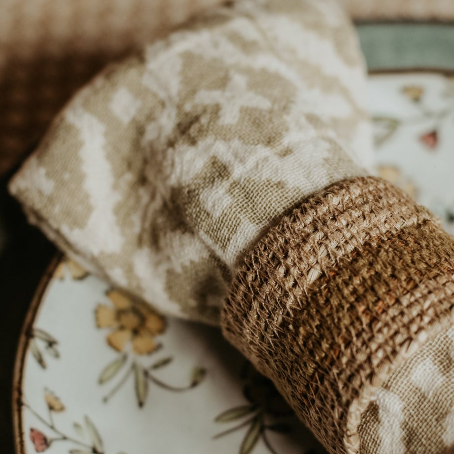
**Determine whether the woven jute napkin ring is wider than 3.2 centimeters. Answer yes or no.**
yes

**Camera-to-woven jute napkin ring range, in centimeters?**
roughly 20.7 centimeters

